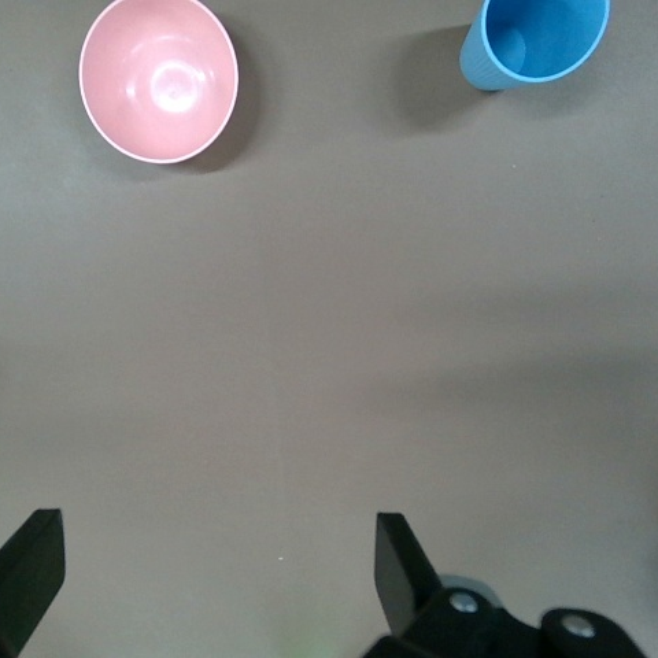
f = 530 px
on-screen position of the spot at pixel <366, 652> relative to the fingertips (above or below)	below
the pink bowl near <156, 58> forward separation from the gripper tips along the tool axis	34.1 cm
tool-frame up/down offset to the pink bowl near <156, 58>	up by 26.6 cm
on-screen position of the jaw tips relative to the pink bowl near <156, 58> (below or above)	below
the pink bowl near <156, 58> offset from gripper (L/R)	left by 7.8 cm
